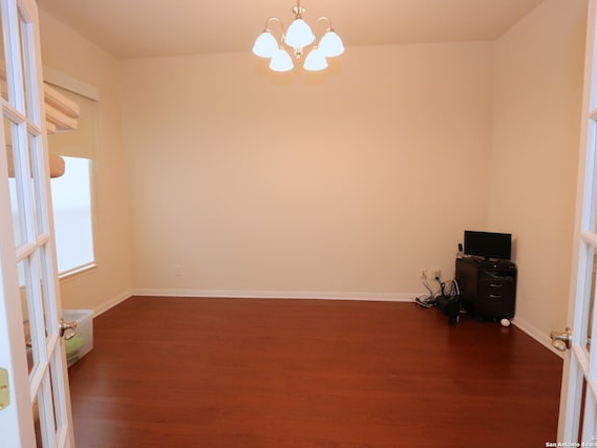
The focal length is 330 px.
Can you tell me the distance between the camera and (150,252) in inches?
156

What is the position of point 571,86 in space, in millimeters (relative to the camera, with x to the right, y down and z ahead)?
(1995, -1005, 2381)

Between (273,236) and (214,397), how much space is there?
2000 millimetres

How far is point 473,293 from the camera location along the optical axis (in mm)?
3136

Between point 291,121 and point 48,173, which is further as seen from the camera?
point 291,121

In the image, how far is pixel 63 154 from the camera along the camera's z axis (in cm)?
296

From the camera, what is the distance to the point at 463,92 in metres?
3.41

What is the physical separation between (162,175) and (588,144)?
3807 mm

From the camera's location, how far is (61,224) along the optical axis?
304cm

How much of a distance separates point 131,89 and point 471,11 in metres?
3.52

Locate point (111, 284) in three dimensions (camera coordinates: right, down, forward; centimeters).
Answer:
(-207, 67, 364)

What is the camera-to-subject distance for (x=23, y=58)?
94 centimetres

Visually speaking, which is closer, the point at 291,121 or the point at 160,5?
the point at 160,5

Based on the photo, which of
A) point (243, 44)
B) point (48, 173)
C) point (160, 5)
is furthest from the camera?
point (243, 44)

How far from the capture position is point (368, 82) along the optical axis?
3.51 meters

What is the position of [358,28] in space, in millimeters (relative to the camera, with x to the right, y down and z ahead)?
(564, -1837, 3075)

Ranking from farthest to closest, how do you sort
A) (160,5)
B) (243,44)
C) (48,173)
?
(243,44) > (160,5) > (48,173)

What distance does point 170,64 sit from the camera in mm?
3667

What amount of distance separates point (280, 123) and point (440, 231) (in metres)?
2.13

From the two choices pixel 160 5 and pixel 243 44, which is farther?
pixel 243 44

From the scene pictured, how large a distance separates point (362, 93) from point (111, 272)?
11.1 feet

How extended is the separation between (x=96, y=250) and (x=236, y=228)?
146 cm

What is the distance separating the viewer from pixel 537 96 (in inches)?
107
